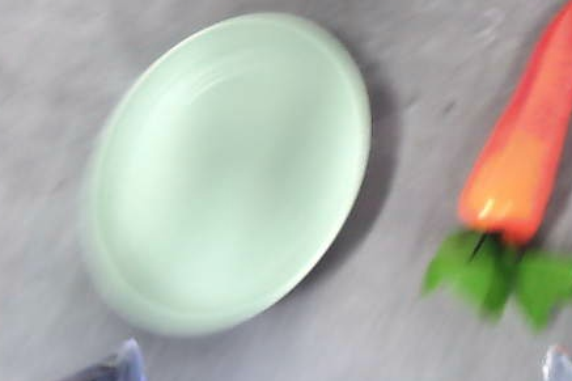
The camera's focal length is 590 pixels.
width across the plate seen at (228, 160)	23.1 centimeters
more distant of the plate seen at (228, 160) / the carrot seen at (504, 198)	The plate
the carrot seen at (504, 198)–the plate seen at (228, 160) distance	19.6 centimeters
